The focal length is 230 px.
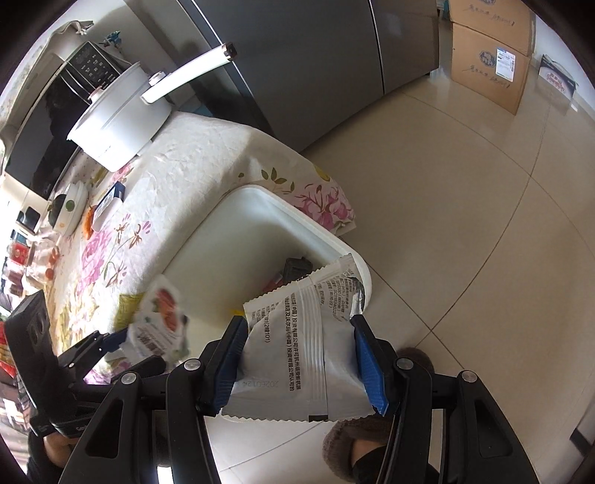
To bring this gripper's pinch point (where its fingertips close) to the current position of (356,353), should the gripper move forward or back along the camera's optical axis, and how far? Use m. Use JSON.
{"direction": "back", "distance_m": 0.032}

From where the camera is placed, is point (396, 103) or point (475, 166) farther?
point (396, 103)

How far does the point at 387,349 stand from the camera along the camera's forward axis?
0.084m

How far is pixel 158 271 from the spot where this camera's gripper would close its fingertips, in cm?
20.8

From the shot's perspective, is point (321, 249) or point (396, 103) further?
point (396, 103)

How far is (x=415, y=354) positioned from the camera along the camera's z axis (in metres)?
0.369

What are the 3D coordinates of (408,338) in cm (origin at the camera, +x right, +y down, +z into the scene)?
(21.4, 14.9, 39.4)

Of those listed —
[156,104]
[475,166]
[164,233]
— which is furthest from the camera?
[475,166]

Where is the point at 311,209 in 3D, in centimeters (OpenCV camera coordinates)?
(1.9, -8.3, 35.3)

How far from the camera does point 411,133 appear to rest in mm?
531

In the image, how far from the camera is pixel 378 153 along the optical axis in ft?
1.765

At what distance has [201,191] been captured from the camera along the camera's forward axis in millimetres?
236

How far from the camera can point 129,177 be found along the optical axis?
0.344 m

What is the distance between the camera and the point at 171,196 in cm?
25.2

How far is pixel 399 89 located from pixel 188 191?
2.705 feet

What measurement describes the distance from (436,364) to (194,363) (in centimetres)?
45.2

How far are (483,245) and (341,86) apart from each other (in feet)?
1.702

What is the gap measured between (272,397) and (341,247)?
0.514ft

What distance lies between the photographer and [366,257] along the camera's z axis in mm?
467

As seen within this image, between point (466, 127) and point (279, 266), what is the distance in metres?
0.722

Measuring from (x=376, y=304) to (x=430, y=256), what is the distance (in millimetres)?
155

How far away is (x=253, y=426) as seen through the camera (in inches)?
16.51

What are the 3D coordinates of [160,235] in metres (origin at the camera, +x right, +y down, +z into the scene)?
(-0.160, -0.030, 0.231)

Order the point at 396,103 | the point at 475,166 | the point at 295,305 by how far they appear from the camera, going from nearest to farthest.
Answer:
the point at 295,305 < the point at 475,166 < the point at 396,103

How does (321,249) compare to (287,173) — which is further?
(287,173)

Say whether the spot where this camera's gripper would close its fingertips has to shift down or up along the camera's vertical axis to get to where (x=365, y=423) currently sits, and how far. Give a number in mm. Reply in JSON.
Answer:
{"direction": "down", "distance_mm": 226}

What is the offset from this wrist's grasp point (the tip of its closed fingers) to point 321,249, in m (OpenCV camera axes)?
(0.024, -0.051, 0.131)
